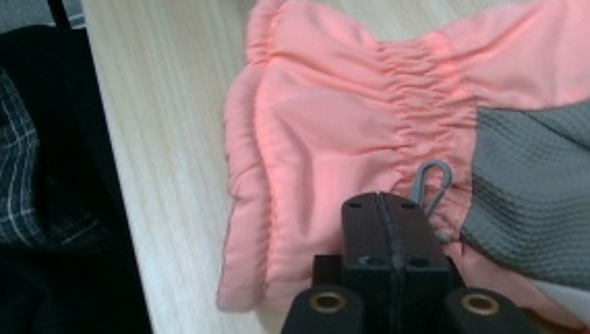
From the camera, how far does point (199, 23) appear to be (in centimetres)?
20.3

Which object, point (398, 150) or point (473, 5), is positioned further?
point (473, 5)

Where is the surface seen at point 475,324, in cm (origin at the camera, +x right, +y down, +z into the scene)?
(2.6, 2.3, 6.2)

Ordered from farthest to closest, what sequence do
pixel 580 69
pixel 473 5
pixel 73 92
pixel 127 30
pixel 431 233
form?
pixel 73 92, pixel 127 30, pixel 473 5, pixel 580 69, pixel 431 233

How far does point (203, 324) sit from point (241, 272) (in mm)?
38

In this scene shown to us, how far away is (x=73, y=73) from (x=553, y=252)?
29.3cm

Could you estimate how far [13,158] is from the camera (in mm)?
253

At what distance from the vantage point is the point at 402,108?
133mm

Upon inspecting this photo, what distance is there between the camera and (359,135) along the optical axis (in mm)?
127

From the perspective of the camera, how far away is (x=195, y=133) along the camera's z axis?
175 millimetres

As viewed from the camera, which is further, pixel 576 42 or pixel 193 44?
pixel 193 44

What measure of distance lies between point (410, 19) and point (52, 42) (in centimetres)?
24.3

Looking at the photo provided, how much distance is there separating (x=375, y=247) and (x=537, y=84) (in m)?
0.083

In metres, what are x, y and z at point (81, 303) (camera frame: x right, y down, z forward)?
(-0.111, 0.072, 0.241)

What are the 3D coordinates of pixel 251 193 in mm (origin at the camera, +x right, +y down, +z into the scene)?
(-11, 7, 117)

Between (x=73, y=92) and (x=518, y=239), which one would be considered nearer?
(x=518, y=239)

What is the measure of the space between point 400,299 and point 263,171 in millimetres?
58

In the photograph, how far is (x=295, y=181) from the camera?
0.117 meters

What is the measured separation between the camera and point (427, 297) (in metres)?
0.074

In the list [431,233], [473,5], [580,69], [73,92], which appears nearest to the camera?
[431,233]

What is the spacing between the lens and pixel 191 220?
158mm

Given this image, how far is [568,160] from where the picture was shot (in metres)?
0.120

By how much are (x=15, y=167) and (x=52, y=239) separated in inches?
1.71
